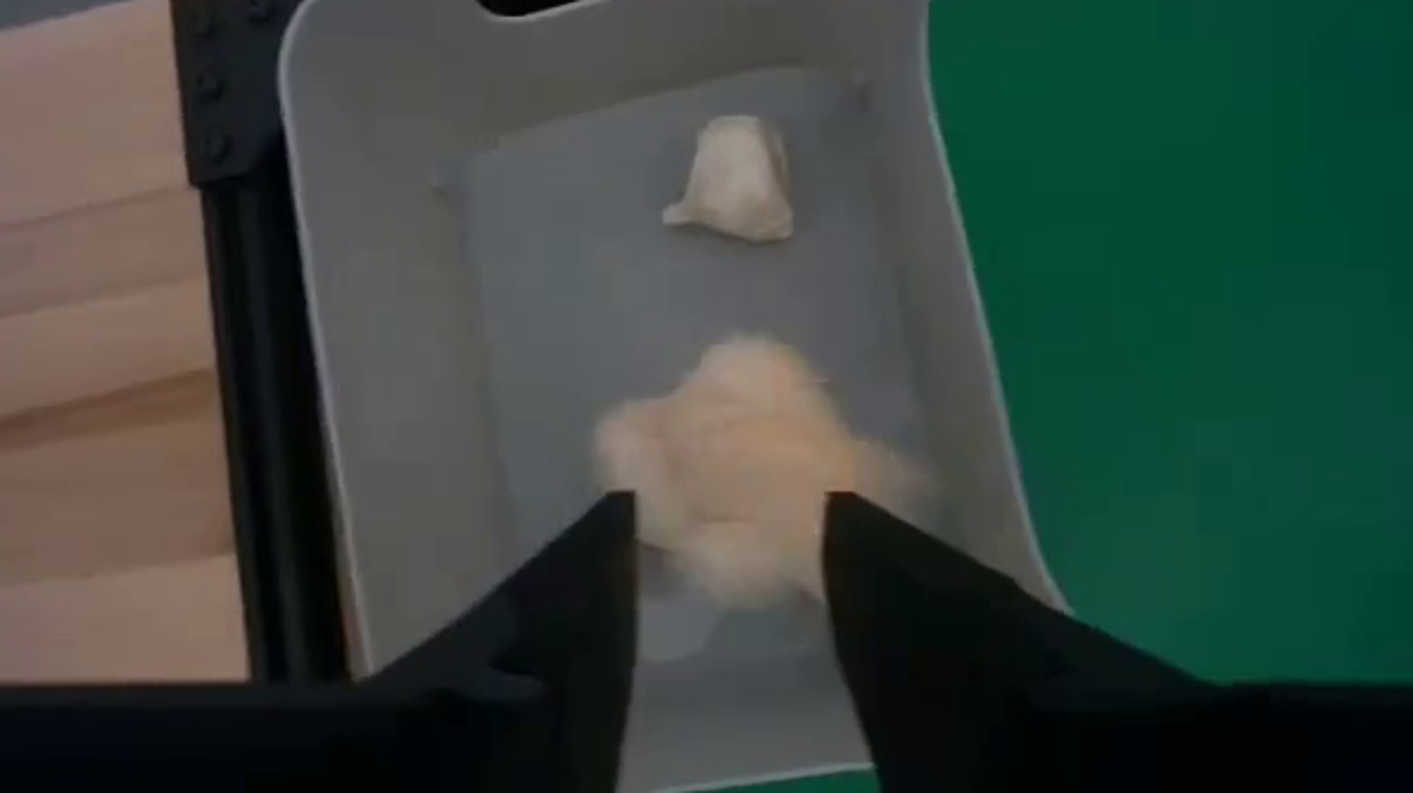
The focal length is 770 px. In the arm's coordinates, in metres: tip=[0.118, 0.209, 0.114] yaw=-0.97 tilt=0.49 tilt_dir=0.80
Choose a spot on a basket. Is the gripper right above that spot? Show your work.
Basket: at (378, 248)
Going straight down, the gripper lands at: (747, 516)
Gap right in the image ≈ -0.091 m
Gap up in the image ≈ 0.069 m
Image right, in the arm's axes = (cos(yaw), sin(yaw)) = (cos(-0.97), sin(-0.97)) = (0.565, -0.825)
Image up, in the arm's axes = (-sin(yaw), cos(yaw)) = (0.825, 0.565)
Move = gap right · image right + gap up · image up = -0.091 · (0.565, -0.825) + 0.069 · (0.825, 0.565) = (0.006, 0.114) m
Goal = tip + move = (0.118, 0.209) + (0.006, 0.114) = (0.124, 0.323) m
Length of the move = √(0.006² + 0.114²) = 0.114 m
Lined up (within 0.02 m)? 0.114 ≥ 0.02, so no
